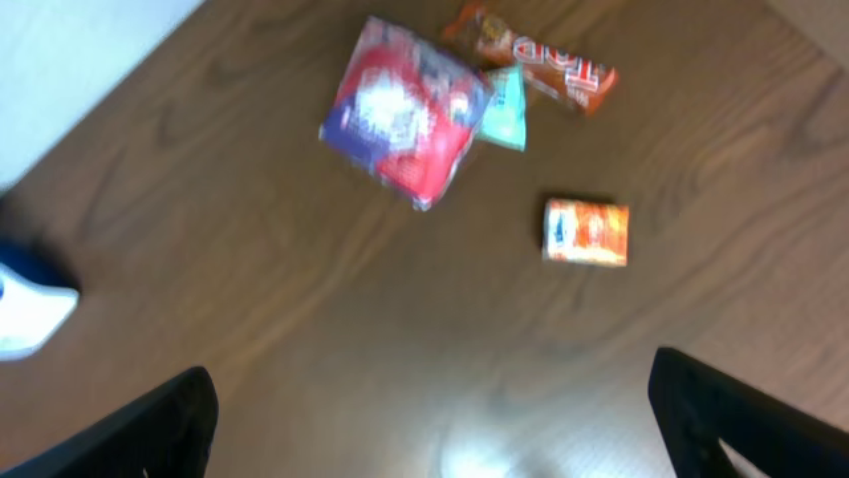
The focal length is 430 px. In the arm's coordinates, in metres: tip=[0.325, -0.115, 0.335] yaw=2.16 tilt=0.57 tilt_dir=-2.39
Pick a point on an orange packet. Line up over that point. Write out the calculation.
Orange packet: pixel (576, 80)
Spot straight below the gripper: (457, 316)
Offset right in the image ≈ 0.116 m
Offset up in the image ≈ 0.226 m
Image right, in the arm's axes = (cos(yaw), sin(yaw)) = (cos(2.16), sin(2.16)) = (-0.556, 0.831)
Image up, in the arm's axes = (-sin(yaw), cos(yaw)) = (-0.831, -0.556)
Move = offset right × image right + offset up × image up = 0.116 × (-0.556, 0.831) + 0.226 × (-0.831, -0.556) = (-0.252, -0.029) m
Goal = tip + move = (0.325, -0.115) + (-0.252, -0.029) = (0.073, -0.144) m
Distance to move = √((-0.252)² + (-0.029)²) = 0.254 m
Lined up before moving (within 0.02 m)? 0.254 ≥ 0.02, so no
